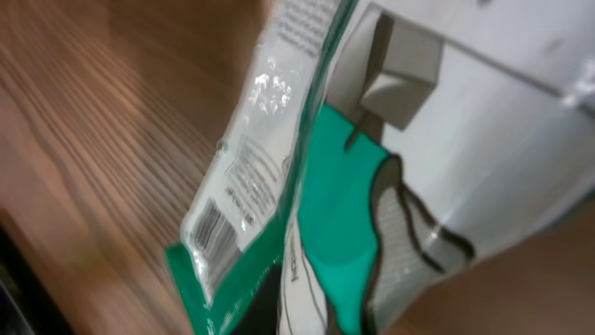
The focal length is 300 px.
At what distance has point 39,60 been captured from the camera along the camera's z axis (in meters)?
0.305

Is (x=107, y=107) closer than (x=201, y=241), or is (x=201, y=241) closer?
(x=201, y=241)

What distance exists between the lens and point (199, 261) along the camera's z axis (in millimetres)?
223

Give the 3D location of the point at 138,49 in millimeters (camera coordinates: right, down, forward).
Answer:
(-132, -98, 251)

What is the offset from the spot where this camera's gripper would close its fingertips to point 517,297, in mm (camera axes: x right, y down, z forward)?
(111, 30, 54)

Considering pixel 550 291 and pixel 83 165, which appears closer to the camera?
pixel 550 291

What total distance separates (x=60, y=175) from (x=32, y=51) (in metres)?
0.138

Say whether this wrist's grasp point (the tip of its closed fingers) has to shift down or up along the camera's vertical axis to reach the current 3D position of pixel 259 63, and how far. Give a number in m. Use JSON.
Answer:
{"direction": "up", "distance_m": 0.105}

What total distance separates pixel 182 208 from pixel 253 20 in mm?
147

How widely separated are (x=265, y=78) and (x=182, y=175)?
0.097m

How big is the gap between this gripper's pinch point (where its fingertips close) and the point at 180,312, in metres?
0.178

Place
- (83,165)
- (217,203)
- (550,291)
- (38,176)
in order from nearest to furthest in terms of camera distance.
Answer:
(550,291)
(217,203)
(83,165)
(38,176)

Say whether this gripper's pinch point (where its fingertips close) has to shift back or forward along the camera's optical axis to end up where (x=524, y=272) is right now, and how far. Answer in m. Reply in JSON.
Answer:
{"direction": "forward", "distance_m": 0.053}

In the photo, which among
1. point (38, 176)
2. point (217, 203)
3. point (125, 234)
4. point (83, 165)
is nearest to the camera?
point (217, 203)

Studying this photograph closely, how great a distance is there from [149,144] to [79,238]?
12.1 centimetres

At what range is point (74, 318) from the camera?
10.86 inches

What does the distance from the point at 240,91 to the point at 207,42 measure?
0.162 feet

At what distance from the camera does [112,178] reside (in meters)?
0.261

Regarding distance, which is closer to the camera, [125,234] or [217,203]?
[217,203]

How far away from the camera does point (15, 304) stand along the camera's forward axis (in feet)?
0.896

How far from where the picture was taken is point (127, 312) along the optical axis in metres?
0.251

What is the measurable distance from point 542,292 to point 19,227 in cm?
44.4

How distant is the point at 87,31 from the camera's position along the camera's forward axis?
0.277 metres

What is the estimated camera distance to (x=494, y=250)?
15.2cm

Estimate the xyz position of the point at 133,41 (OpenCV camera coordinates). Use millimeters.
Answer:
(-137, -106, 254)

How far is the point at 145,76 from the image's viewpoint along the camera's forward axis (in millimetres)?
248

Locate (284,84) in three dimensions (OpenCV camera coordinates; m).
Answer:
(-0.006, -0.054, 0.198)
